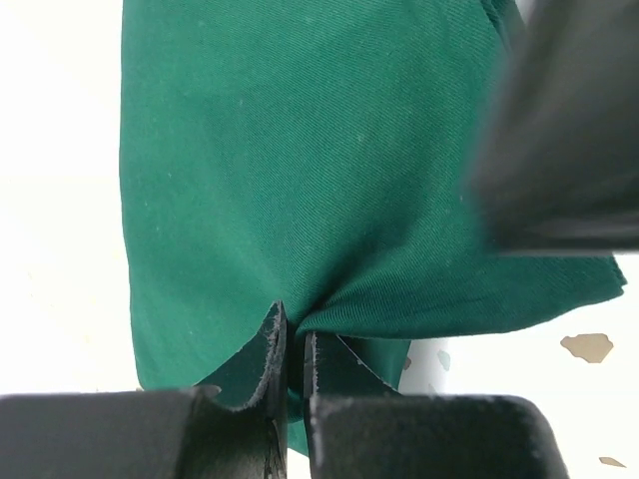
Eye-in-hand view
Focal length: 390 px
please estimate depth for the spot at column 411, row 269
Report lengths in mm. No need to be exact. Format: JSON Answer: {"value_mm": 108}
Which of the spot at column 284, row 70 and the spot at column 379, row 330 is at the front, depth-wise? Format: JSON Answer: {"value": "spot at column 379, row 330"}
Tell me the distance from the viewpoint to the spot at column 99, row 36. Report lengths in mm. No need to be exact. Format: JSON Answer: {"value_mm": 331}
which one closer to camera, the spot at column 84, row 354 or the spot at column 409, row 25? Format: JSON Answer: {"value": "spot at column 409, row 25"}
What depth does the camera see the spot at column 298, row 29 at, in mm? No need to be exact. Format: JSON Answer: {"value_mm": 144}
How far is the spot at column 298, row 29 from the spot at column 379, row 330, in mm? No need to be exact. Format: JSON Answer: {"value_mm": 113}
